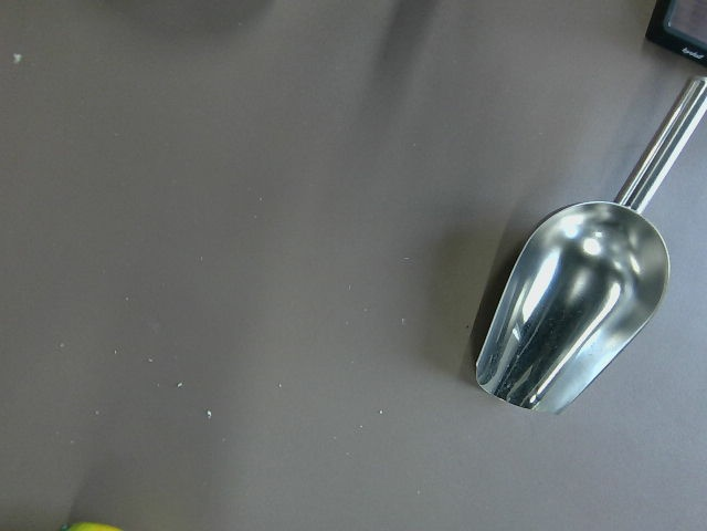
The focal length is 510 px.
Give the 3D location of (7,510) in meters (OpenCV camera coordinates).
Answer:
(-0.220, 0.156, 0.321)

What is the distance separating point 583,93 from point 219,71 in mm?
255

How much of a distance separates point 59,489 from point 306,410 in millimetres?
164

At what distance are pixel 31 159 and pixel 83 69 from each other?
67mm

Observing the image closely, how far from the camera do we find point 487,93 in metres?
0.358

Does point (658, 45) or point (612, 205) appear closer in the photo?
point (612, 205)

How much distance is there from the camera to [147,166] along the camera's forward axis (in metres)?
0.331

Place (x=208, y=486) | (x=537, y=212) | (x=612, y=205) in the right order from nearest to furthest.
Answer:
(x=612, y=205) < (x=208, y=486) < (x=537, y=212)

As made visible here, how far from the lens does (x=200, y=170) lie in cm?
33.5

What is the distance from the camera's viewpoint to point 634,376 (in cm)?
37.1

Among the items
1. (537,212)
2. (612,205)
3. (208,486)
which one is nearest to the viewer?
(612,205)

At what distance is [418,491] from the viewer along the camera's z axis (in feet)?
1.157

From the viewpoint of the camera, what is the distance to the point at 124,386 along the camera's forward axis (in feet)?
1.082

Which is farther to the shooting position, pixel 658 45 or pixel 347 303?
pixel 658 45

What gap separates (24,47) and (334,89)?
197 mm

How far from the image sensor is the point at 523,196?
0.361 metres

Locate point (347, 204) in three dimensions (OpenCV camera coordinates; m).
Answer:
(-0.005, -0.041, 0.346)

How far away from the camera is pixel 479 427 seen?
35.8cm

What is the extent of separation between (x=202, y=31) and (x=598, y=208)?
0.280 metres

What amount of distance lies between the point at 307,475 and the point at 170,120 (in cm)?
25.2

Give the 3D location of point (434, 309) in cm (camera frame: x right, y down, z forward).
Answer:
(5.5, 3.1, 35.4)

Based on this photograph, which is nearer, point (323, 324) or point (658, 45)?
point (323, 324)

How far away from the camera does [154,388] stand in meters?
0.332
